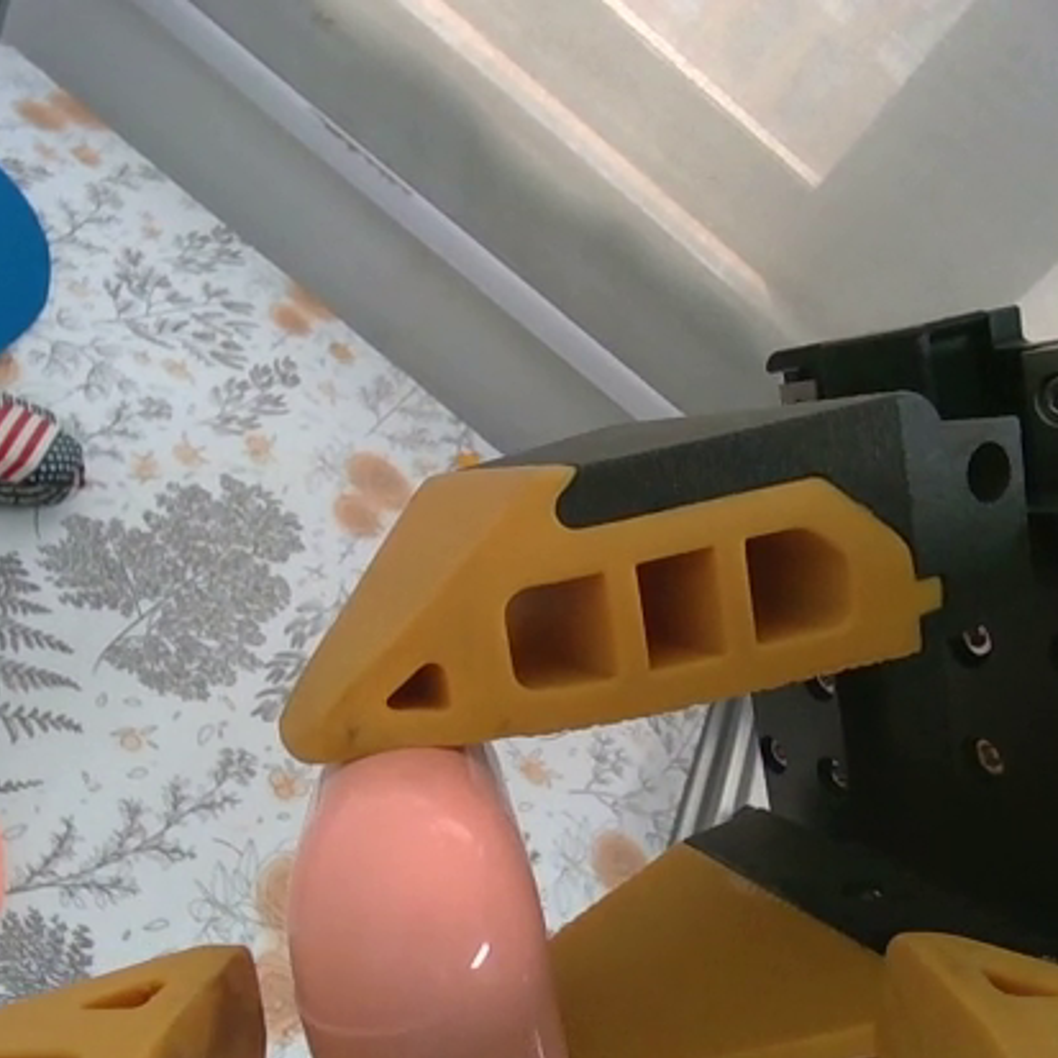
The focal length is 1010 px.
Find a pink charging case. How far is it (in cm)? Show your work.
Position in the image: (429, 1025)
Edges: (301, 1020), (551, 976)
Span in pixels = sqrt((551 - 301)**2 + (1020 - 976)**2) = 254 px
True span ~ 2.0 cm
Depth = focal length * true span / span in pixels = 1010 * 2.0 / 254 = 8.0 cm
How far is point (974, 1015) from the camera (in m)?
0.072
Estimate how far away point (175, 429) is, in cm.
52.9
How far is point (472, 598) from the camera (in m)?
0.094
